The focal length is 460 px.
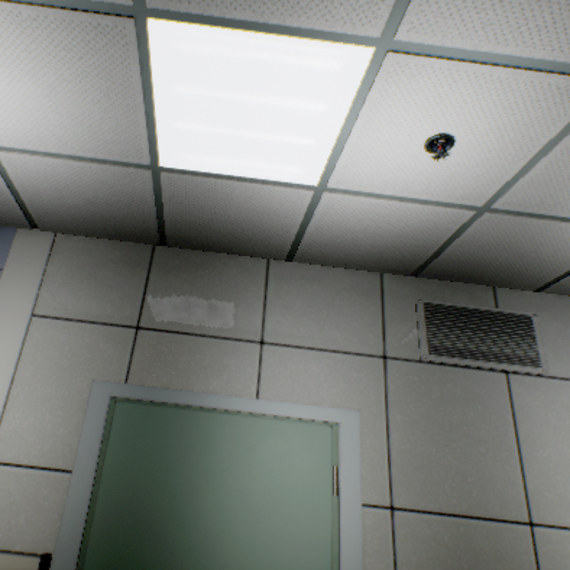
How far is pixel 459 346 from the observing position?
372 cm

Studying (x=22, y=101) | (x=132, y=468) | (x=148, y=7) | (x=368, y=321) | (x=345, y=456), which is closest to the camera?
(x=148, y=7)

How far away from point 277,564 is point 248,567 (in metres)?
0.18

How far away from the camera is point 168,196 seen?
2936 millimetres

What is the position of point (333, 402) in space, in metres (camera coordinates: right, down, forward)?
(0.32, 0.82, 3.36)

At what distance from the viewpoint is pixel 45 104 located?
2.22 meters

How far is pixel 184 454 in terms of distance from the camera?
3000 mm

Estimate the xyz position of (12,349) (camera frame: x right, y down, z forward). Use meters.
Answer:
(-1.91, 0.45, 3.01)

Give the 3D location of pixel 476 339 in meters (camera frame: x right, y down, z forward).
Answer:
(1.42, 0.41, 3.77)

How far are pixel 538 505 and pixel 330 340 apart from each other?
66.8 inches

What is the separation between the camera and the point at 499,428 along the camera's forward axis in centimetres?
353

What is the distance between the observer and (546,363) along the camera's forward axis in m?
3.80

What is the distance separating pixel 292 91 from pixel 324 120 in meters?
0.25

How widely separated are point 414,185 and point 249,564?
2.46m

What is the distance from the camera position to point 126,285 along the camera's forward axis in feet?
11.1

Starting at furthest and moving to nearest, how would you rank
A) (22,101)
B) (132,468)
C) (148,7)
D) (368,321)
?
(368,321) → (132,468) → (22,101) → (148,7)

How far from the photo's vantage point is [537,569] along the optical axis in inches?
126

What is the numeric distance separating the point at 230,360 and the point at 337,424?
2.81ft

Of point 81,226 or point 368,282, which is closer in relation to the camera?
point 81,226

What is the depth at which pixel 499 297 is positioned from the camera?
3.98 metres

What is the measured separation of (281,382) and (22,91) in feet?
7.92

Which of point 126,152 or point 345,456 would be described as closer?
point 126,152
